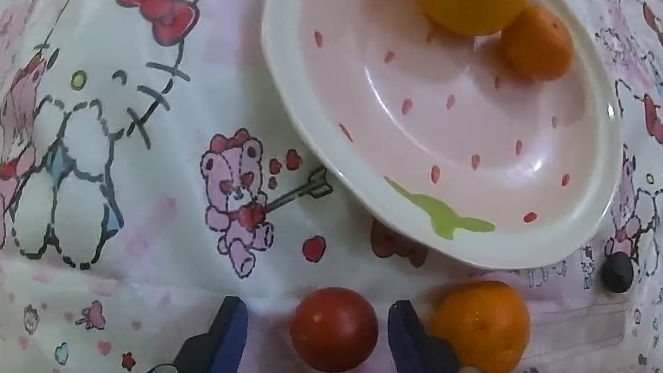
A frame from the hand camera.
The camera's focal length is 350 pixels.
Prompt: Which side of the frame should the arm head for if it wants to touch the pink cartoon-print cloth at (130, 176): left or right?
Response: Left.

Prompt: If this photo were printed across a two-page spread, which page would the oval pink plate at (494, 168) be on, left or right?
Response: Right.

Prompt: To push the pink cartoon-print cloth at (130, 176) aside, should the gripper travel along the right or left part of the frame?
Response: Left.

